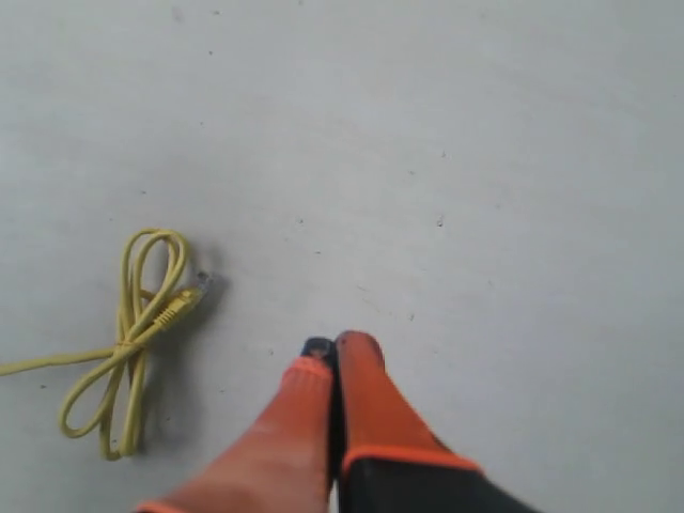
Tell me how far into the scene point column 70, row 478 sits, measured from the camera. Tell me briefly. Roughly 29.8 centimetres from the viewpoint.
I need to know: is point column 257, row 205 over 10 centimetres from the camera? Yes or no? Yes
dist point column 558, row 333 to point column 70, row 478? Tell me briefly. About 30.3 centimetres, straight-line.
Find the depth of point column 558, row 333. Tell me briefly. Looks like 33.9 centimetres.
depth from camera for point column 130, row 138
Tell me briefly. Roughly 32.6 centimetres.
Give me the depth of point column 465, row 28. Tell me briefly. It's roughly 35.8 centimetres from the lens.
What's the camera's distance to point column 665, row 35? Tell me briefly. Approximately 37.3 centimetres.
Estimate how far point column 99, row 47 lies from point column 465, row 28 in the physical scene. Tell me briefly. I'd say 23.6 centimetres.
